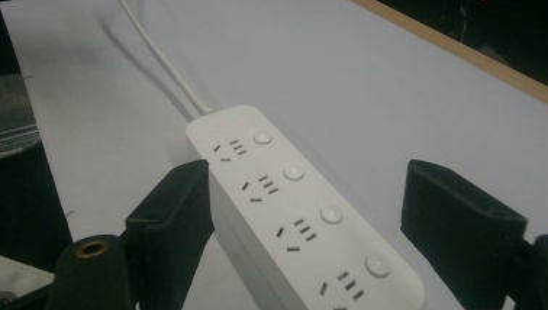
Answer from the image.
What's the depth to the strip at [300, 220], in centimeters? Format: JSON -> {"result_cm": 20.2}
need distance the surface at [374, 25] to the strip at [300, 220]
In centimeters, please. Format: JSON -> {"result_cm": 41.9}
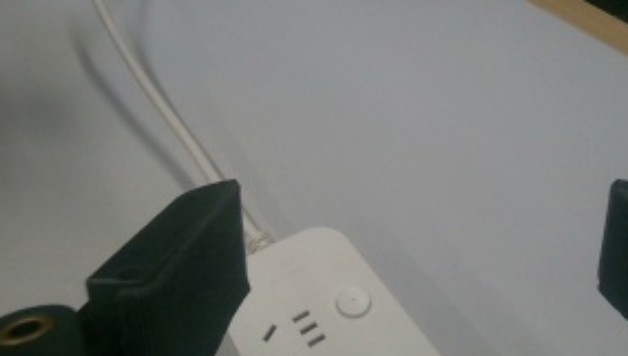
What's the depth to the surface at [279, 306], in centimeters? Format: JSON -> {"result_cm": 21.0}
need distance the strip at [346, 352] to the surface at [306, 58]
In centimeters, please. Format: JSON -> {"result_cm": 26.5}
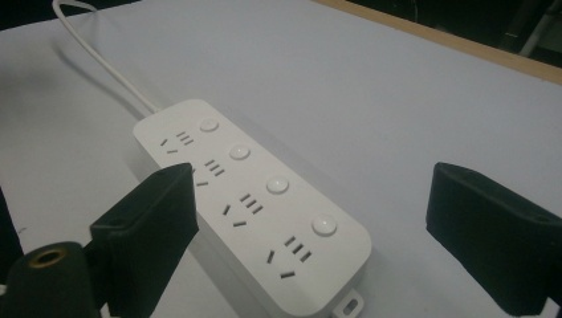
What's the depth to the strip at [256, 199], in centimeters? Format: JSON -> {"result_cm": 18.5}
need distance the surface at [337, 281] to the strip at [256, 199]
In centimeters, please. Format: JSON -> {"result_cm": 6.9}
